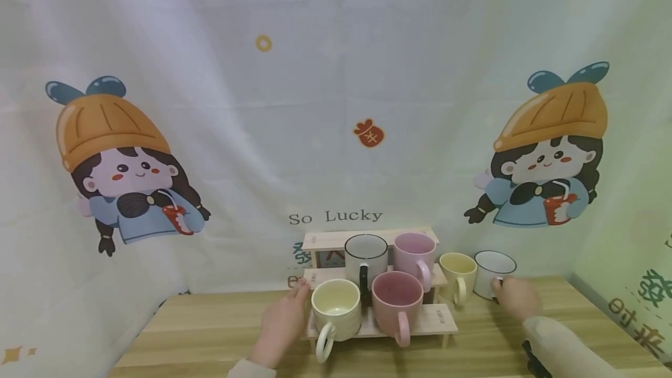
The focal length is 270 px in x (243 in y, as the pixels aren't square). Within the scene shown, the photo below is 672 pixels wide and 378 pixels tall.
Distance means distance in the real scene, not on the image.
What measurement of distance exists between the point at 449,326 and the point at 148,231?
670 mm

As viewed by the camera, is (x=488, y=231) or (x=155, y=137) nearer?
(x=155, y=137)

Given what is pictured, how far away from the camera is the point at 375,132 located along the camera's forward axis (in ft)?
1.716

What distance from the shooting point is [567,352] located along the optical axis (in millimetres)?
373

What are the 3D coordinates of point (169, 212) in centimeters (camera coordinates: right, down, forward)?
(-39.1, 6.2, 60.8)

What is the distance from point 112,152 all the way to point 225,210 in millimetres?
243

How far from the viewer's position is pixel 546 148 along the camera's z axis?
20.83 inches

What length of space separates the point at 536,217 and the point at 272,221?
1.937 ft

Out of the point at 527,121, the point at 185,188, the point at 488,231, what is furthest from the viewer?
the point at 488,231

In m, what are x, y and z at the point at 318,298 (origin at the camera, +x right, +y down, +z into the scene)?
(-0.048, 0.230, 0.506)

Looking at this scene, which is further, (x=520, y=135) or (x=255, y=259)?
(x=255, y=259)

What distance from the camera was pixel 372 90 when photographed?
1.630 feet

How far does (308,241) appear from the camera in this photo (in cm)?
60.7

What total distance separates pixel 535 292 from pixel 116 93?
872 mm

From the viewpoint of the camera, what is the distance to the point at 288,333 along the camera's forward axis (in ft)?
1.351

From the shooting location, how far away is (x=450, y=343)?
0.529 m

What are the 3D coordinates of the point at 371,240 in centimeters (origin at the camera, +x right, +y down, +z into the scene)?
(5.6, 11.7, 54.8)

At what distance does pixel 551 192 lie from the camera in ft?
1.913

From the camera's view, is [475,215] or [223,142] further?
[475,215]

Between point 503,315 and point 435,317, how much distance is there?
0.559 ft

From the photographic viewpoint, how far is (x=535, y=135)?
0.507 meters

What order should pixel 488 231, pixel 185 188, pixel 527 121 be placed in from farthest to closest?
pixel 488 231, pixel 185 188, pixel 527 121

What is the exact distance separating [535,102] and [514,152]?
0.102m
